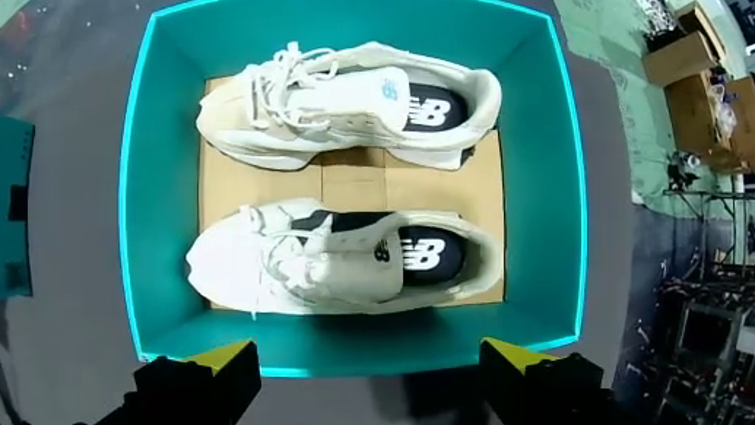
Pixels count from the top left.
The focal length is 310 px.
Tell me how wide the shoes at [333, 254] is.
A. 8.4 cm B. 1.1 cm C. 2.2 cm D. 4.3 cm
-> A. 8.4 cm
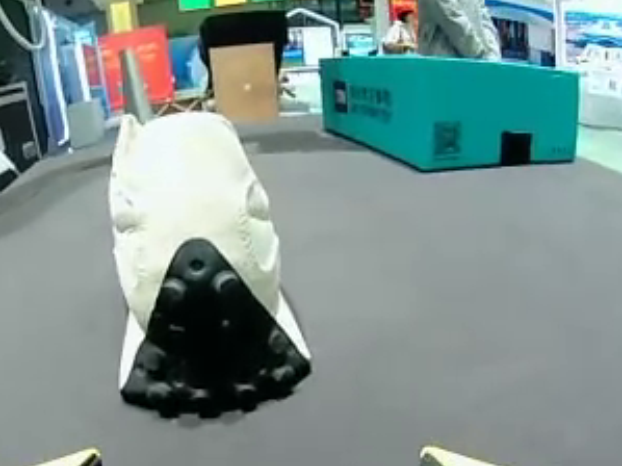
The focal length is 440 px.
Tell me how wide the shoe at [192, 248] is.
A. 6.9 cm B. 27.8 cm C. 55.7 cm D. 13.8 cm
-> A. 6.9 cm
